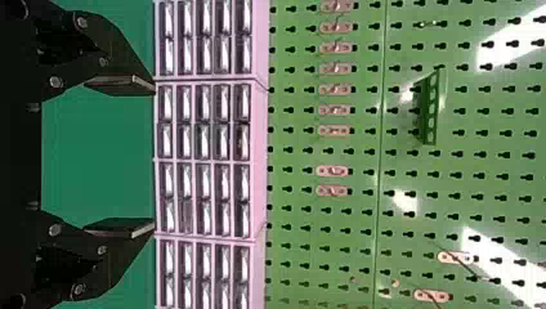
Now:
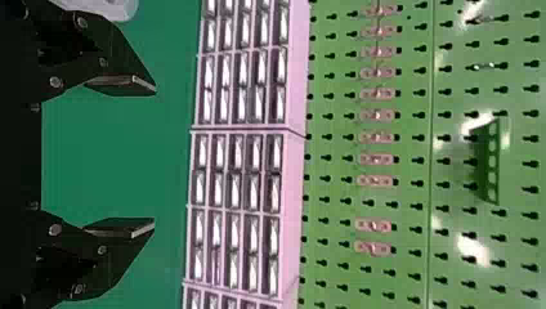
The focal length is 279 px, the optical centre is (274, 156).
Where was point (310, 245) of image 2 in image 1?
[276, 193]
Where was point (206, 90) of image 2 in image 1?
[167, 39]
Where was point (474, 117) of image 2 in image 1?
[418, 71]
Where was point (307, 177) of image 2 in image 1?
[271, 129]
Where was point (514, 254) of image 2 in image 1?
[444, 186]
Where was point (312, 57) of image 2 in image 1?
[273, 9]
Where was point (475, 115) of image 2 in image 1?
[420, 68]
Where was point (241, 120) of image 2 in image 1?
[207, 70]
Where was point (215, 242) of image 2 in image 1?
[186, 193]
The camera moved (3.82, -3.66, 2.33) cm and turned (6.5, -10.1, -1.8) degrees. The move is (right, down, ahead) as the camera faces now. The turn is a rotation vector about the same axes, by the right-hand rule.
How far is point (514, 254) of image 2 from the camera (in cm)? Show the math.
Match in image 1: (444, 186)
Lens distortion: small
Corrected for the turn = (444, 186) rotated by (-6.5, 10.1, 1.8) degrees = (524, 232)
Disparity in y = 232 − 254 = -22 px
Pixels from centre = 232 − 156 = 76 px
Depth = (focal length × move down − pixels from centre × move ahead) / disparity = (279 × (-3.66) − 76 × 2.33) / (-22) = (-1021.14 − 177.08) / (-22) = -1198.22 / (-22) = 54.5 cm
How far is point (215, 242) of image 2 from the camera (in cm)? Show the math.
Match in image 1: (186, 193)
Lens distortion: small
Corrected for the turn = (186, 193) rotated by (-6.5, 10.1, 1.8) degrees = (235, 222)
Disparity in x = 235 − 215 = 20 px
Pixels from centre = 235 − 274 = -39 px
Depth = (focal length × move right − pixels from centre × move ahead) / disparity = (279 × 3.82 − (-39) × 2.33) / 20 = (1065.78 − (-90.87)) / 20 = 1156.65 / 20 = 57.8 cm
